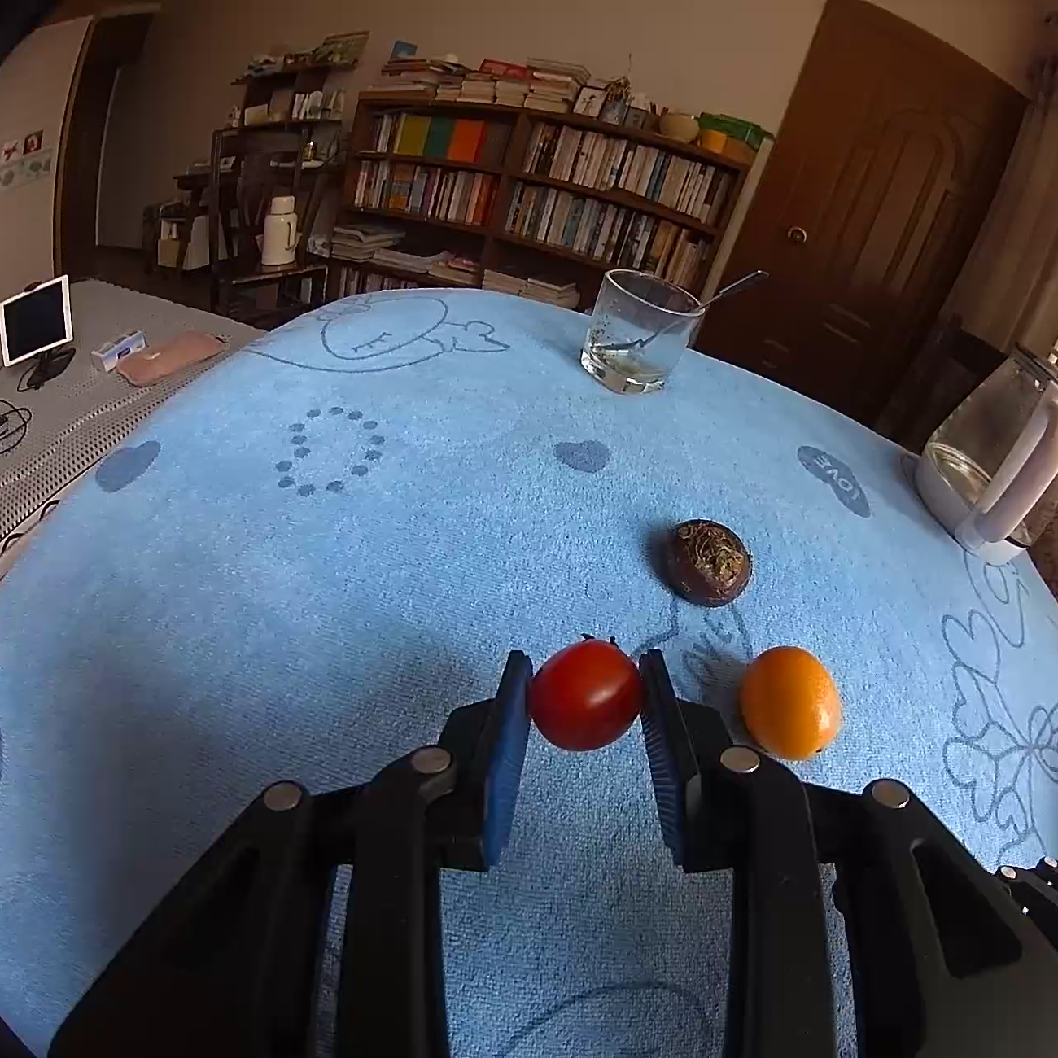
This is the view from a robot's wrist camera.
Q: After mirroring the image left-to-right, would the kettle @ (280, 225) sit to the left or right of the dark brown fruit @ (710, 563)?
A: Right.
Q: If I tell a helper to swap the dark brown fruit @ (710, 563) with the kettle @ (280, 225), in which direction would they carry the dark brown fruit @ (710, 563) across the image, left or right?
A: Left.
Q: If you crop this photo a little at a time from the top edge, which of the kettle @ (280, 225) or the red tomato @ (583, 699) gets cut off first?
A: The kettle.
Q: If this photo were flipped upside down, would the red tomato @ (583, 699) appear below the kettle @ (280, 225)?
A: No.
Q: With depth measured from the camera, does `depth(the dark brown fruit @ (710, 563)) < depth(the kettle @ (280, 225))` hold?
A: Yes.
